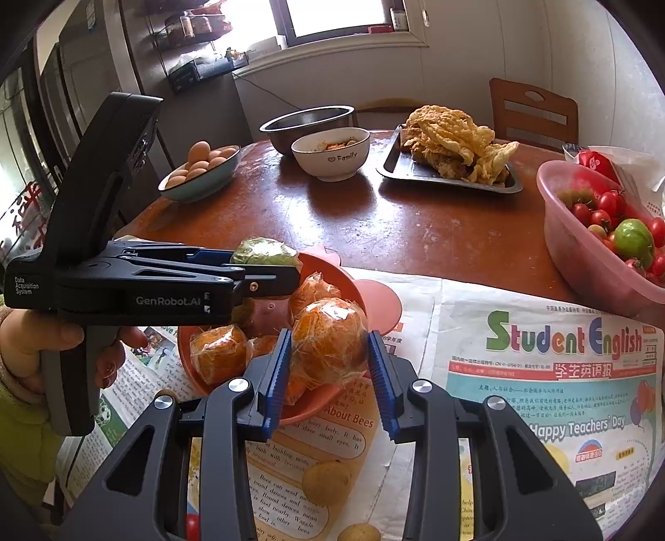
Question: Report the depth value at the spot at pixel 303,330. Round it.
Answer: Approximately 11 cm.

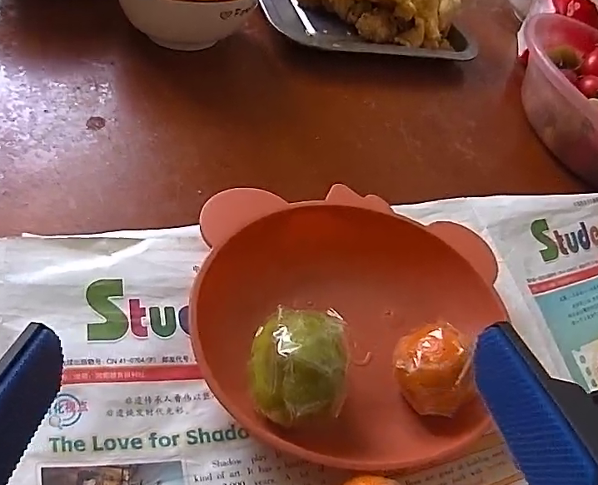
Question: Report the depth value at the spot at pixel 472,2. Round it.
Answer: Approximately 57 cm.

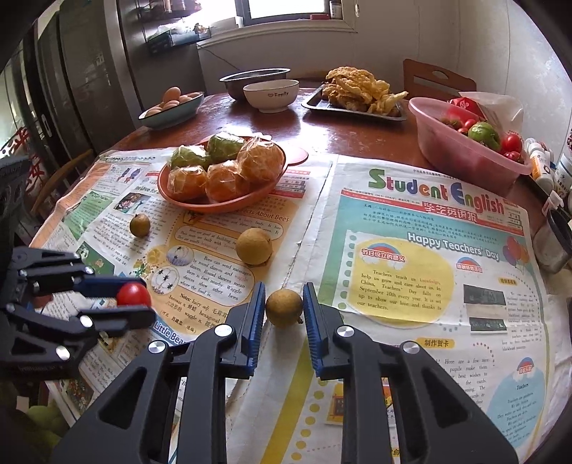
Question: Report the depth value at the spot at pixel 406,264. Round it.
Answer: Approximately 15 cm.

